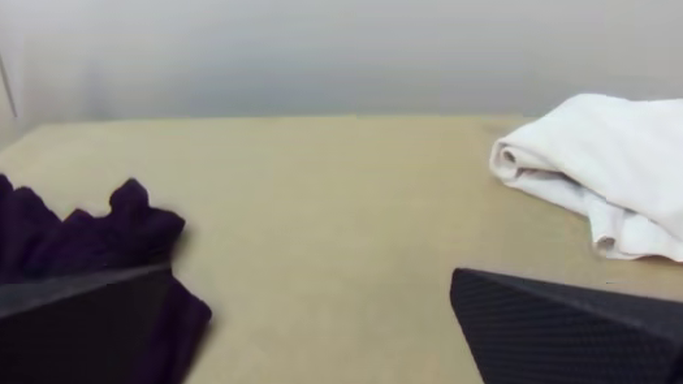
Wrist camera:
Farther one, the spot at pixel x=384, y=372 or the spot at pixel x=502, y=263?
Answer:
The spot at pixel x=502, y=263
Give the depth of the spot at pixel x=289, y=370 relative to the camera. Report lengths in m.
Answer:
0.253 m
Need depth of the spot at pixel x=515, y=262 from the camera. Report lengths in m.
Answer:
0.305 m
Along the viewing direction, how far away is the spot at pixel x=636, y=225 in m?
Answer:
0.287 m
How far off is the spot at pixel x=636, y=225 from the spot at pixel x=134, y=313 in m?
Answer:
0.336 m
